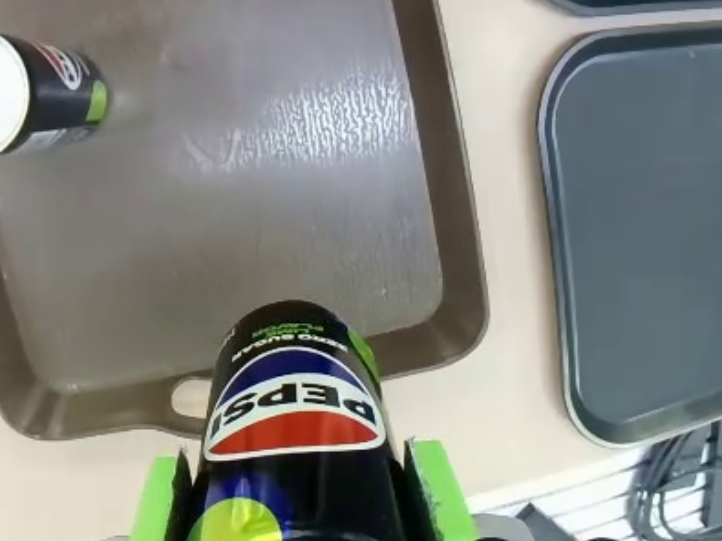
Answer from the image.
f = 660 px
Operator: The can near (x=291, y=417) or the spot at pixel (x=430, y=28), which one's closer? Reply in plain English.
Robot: The can near (x=291, y=417) sits closer.
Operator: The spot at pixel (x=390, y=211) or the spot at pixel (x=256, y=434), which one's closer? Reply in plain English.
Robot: The spot at pixel (x=256, y=434) sits closer.
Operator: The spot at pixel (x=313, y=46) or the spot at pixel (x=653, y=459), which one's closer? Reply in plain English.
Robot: The spot at pixel (x=313, y=46) sits closer.
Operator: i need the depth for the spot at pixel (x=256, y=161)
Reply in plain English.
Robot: The camera is 0.350 m from the spot at pixel (x=256, y=161).
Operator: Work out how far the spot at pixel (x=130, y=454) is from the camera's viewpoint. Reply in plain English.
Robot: It's roughly 0.380 m from the lens.
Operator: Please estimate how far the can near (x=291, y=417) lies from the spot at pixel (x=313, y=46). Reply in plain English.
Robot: roughly 0.255 m
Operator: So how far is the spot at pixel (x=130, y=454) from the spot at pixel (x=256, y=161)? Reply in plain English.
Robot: I get 0.194 m.
